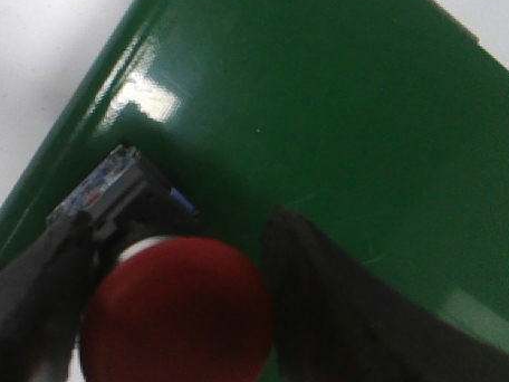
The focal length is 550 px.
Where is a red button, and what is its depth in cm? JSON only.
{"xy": [179, 318], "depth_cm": 10.5}
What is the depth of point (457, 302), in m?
0.21
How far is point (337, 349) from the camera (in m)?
0.09
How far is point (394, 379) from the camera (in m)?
0.07
